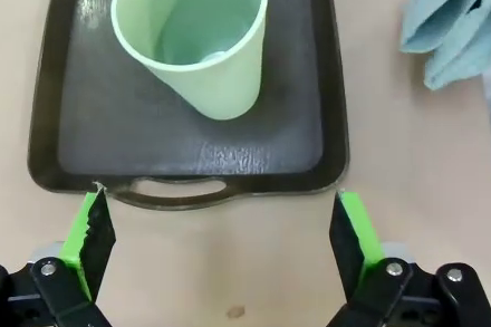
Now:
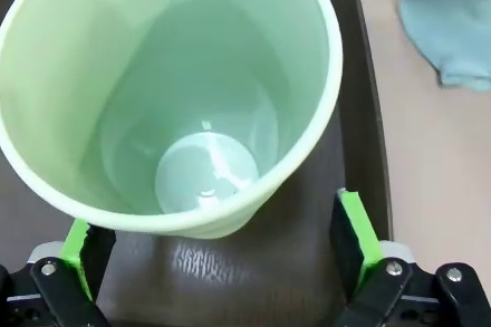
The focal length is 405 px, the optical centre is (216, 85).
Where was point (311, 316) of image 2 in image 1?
[298, 168]
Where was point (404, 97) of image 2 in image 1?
[362, 22]
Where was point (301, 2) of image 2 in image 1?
out of view
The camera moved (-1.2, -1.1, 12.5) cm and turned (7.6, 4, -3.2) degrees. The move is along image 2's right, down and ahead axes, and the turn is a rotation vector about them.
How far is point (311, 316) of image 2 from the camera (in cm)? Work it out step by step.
Same point in image 1: (298, 168)
Lens distortion: too large to triangulate
Depth by eye: about 19.3 cm
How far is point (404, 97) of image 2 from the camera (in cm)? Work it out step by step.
Same point in image 1: (362, 22)
Lens distortion: too large to triangulate
Depth by eye: about 25.3 cm
